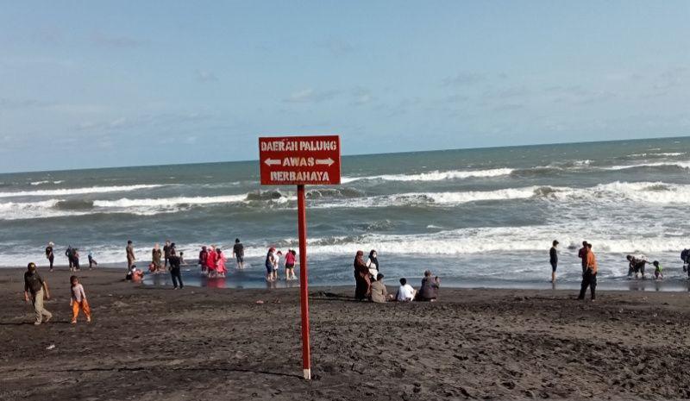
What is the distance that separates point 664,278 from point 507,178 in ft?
136

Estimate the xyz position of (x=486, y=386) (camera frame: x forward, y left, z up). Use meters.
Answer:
(7.29, -1.76, -2.33)

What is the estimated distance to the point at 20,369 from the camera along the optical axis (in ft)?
27.9

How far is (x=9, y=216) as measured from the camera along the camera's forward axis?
4531 cm

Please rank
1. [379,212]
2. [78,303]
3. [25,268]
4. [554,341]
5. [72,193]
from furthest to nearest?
1. [72,193]
2. [379,212]
3. [25,268]
4. [78,303]
5. [554,341]

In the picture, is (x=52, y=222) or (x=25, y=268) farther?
(x=52, y=222)

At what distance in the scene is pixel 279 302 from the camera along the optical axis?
15.1 meters

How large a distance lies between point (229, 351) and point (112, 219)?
35.0m

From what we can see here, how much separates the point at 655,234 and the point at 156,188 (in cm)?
5748

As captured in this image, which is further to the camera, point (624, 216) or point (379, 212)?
point (379, 212)

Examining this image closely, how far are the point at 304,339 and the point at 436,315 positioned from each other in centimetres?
619

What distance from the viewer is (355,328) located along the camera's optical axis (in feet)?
34.7

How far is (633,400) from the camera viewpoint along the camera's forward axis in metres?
7.09

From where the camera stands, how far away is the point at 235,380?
7.25 metres

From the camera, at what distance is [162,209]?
45.2m

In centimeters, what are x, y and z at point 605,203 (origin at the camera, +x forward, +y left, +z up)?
(3703, -1659, -16)

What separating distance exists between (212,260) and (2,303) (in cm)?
676

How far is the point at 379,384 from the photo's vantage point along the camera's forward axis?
7137 millimetres

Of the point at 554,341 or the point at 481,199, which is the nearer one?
the point at 554,341

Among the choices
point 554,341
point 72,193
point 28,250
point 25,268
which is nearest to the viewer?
point 554,341

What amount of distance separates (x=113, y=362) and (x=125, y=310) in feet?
19.5

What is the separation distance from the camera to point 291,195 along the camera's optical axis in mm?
52562

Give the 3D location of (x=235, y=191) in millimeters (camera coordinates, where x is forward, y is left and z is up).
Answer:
(58000, 10863, 859)
